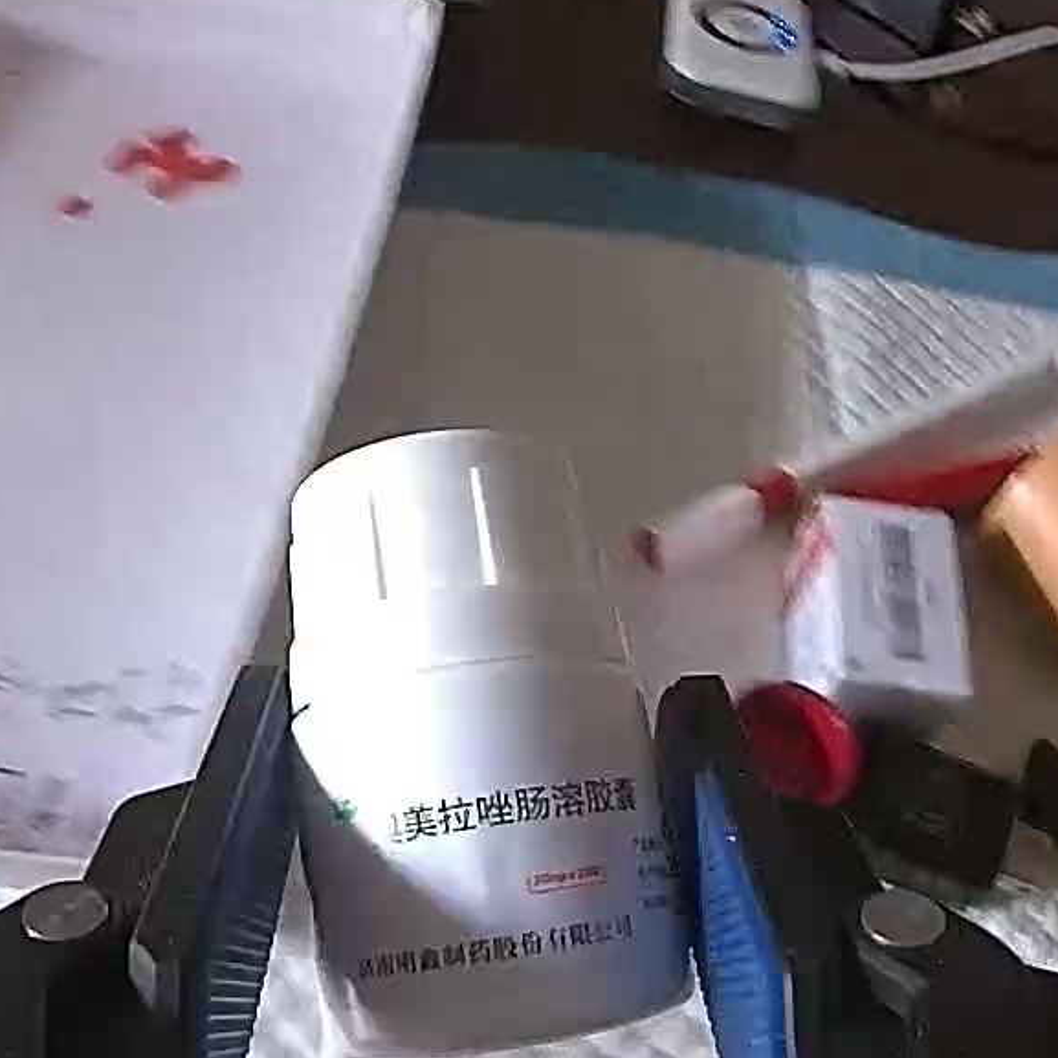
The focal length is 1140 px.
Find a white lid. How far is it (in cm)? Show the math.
Pixel: (444, 545)
Opposite edges: (288, 564), (594, 543)
Span in pixels = √((594 - 288)² + (564 - 543)²) = 307 px
Physical span ≈ 3.1 cm
Distance = focal length × physical span / span in pixels = 1140 × 3.1 / 307 = 11.5 cm
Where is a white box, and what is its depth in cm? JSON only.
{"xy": [871, 578], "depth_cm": 23.8}
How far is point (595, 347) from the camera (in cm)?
31.9
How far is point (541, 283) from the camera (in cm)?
33.3
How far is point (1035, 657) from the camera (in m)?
0.264
